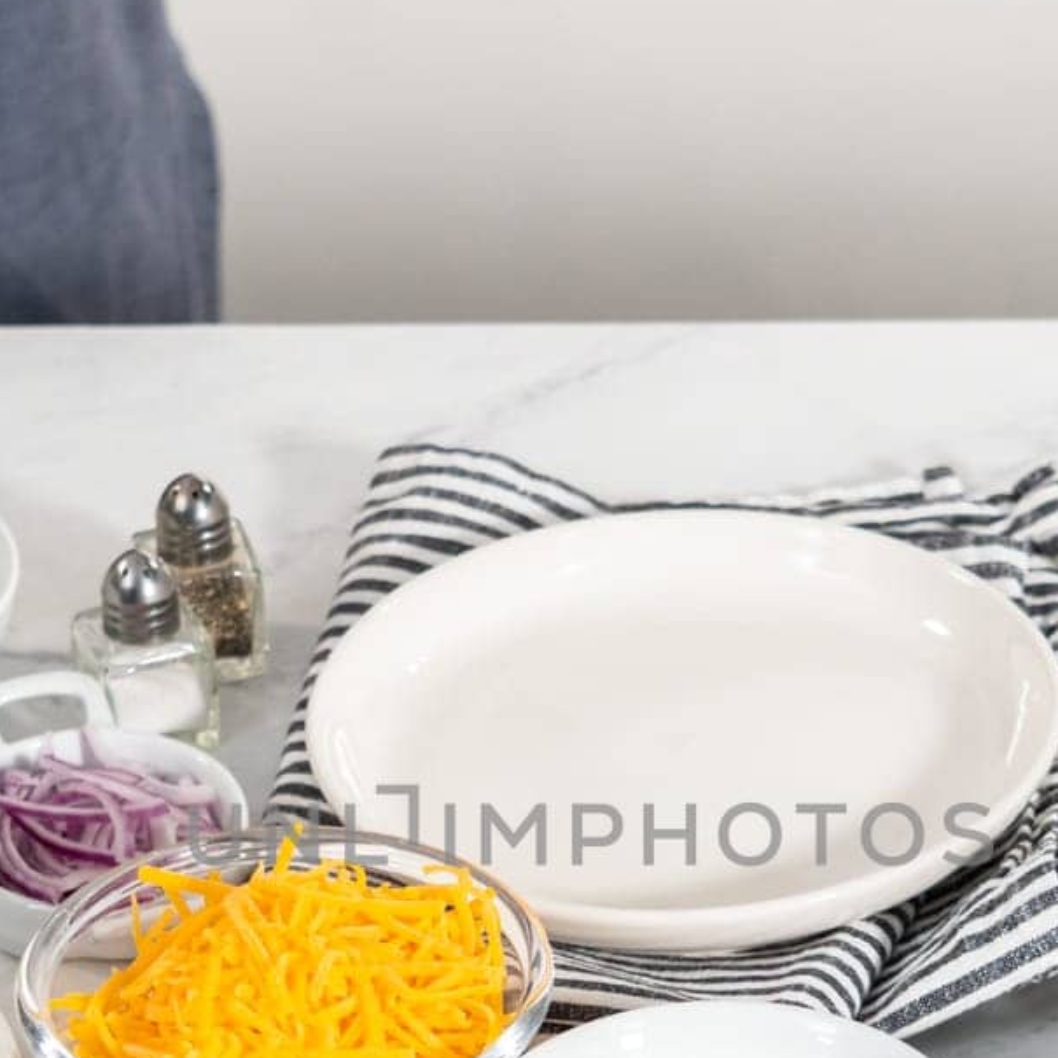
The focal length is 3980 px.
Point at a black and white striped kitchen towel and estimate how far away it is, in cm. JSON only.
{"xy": [882, 948], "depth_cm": 123.7}
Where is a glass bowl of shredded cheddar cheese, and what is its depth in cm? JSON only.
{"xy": [289, 1011], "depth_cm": 111.8}
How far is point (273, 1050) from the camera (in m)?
1.114
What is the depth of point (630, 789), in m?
1.309
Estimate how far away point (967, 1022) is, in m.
1.241
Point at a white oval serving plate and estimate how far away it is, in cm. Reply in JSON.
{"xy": [695, 724], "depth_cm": 133.9}
